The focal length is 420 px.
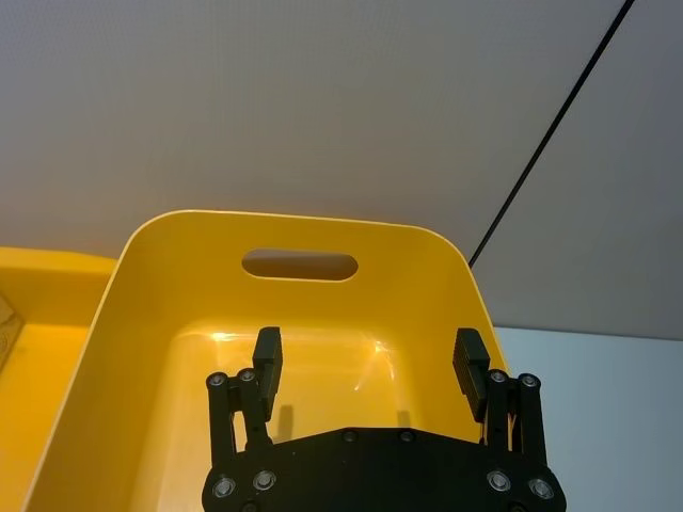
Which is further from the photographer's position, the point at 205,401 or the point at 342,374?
the point at 342,374

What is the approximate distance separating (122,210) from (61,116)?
0.068 m

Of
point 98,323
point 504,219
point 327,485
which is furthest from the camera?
point 504,219

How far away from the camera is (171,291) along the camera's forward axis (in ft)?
0.946

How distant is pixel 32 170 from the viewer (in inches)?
9.74

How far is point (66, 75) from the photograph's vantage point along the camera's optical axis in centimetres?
20.6

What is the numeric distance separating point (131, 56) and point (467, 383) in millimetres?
211

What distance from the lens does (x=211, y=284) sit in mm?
297

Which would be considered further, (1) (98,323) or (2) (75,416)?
(1) (98,323)

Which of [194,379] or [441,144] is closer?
[441,144]

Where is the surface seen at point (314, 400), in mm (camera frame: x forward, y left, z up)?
(309, 22, -107)

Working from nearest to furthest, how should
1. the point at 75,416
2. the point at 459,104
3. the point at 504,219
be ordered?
the point at 75,416 → the point at 459,104 → the point at 504,219

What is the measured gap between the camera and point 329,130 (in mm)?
233

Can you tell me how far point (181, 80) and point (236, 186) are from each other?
7.0 cm

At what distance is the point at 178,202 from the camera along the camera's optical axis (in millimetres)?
269

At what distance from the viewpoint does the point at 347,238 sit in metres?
0.280

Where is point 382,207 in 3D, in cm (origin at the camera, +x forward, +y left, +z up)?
(27.7, -2.6, 3.2)

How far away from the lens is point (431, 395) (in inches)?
11.74

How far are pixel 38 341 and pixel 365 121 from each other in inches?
10.85

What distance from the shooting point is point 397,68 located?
0.207 metres

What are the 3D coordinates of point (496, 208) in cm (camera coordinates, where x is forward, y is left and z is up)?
(28.1, -10.3, 3.2)

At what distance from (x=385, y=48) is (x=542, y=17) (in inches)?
2.86

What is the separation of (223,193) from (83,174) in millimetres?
83
